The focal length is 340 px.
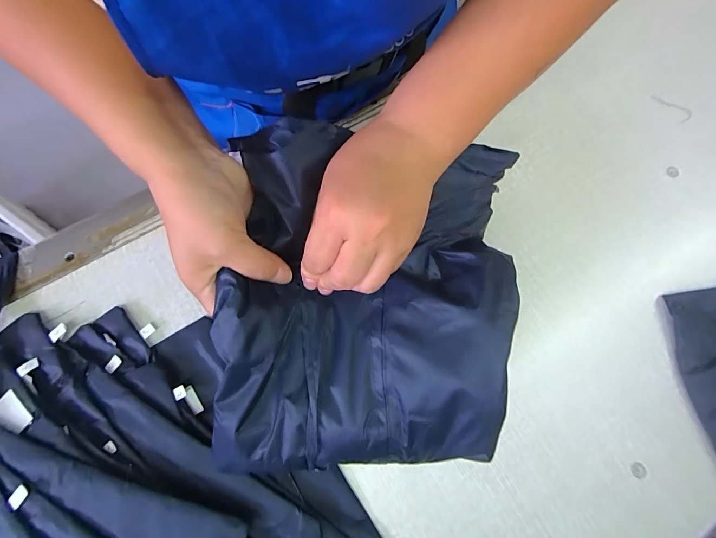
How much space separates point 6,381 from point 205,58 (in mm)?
349

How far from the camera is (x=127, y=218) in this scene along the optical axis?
373mm

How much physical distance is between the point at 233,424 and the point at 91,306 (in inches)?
8.86

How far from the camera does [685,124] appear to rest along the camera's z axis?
1.357 feet

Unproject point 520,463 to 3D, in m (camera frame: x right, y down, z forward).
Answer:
(0.158, 0.190, 0.334)

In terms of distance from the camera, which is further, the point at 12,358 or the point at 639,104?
the point at 639,104

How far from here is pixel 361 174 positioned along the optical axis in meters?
0.20

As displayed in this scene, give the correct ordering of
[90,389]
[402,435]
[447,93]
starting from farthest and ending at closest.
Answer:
[90,389] → [402,435] → [447,93]

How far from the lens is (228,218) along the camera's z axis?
0.21 m

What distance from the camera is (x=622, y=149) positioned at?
405 millimetres

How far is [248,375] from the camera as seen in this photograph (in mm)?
239

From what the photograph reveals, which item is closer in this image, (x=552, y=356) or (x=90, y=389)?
(x=90, y=389)

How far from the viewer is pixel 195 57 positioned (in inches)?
6.95

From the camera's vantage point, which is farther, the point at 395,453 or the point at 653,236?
the point at 653,236

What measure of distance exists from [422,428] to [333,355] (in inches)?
3.18

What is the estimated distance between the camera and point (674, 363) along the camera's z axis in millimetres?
356

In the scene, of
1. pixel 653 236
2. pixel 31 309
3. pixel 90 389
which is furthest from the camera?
pixel 653 236

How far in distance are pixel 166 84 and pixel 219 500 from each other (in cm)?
32.9

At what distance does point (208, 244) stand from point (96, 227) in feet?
0.83

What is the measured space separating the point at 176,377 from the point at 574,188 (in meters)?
0.47

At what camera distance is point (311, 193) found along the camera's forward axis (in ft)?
0.79

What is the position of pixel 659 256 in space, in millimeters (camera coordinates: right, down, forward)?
(336, -14, 380)

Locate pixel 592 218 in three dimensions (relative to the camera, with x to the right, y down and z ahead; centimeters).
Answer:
(26.5, -5.7, 38.6)
